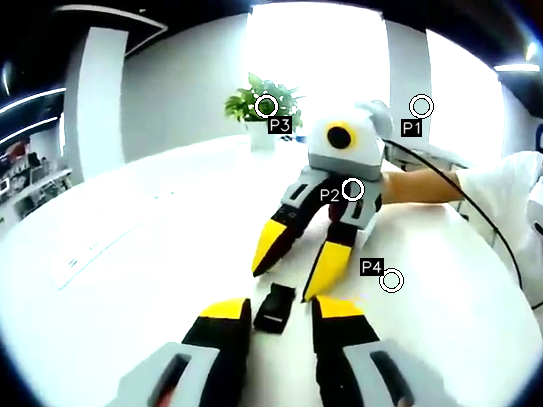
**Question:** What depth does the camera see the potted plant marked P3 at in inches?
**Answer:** The camera is 30.5 in from the potted plant marked P3.

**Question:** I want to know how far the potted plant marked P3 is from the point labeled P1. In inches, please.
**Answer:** ~88.1 in

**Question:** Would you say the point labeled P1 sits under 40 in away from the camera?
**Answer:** no

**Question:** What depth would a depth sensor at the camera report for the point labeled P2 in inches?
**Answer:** It's about 7.1 in away.

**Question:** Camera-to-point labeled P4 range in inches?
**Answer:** Its depth is about 5.8 in.

